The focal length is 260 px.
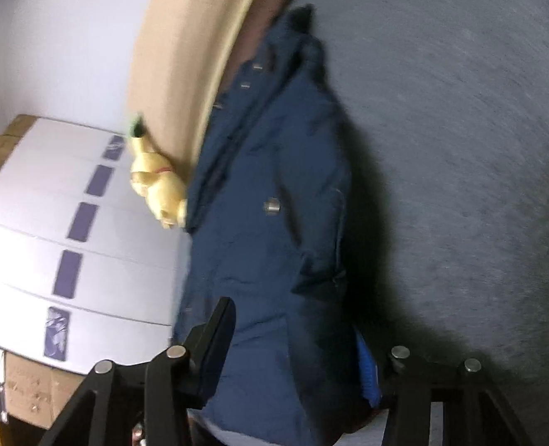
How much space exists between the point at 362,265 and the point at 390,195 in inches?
1.55

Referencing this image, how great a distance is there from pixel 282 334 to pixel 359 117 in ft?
0.493

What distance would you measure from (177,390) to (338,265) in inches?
3.44

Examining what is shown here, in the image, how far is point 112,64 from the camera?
3.832 feet

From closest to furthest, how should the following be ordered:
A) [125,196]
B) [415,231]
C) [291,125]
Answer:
[415,231]
[291,125]
[125,196]

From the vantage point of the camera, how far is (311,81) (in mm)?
208

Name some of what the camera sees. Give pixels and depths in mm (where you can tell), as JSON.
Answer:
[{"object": "yellow plush toy", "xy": [157, 184], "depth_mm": 753}, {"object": "grey cover", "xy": [487, 151], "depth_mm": 74}, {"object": "white wardrobe", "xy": [30, 213]}, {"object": "headboard", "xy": [184, 47], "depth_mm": 534}]

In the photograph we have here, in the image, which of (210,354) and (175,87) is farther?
(175,87)

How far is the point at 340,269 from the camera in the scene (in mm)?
117

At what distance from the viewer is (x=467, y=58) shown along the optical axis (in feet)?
0.265

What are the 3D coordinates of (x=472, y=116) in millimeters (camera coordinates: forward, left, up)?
(81, -88, 49)

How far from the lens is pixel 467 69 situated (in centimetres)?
8.2

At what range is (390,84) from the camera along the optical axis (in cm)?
13.2

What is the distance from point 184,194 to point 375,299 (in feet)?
2.475

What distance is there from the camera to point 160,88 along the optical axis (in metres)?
0.660

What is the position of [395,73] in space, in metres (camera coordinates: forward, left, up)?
(0.129, -0.076, 0.097)

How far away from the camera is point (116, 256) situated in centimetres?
123.1

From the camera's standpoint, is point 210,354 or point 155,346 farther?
point 155,346
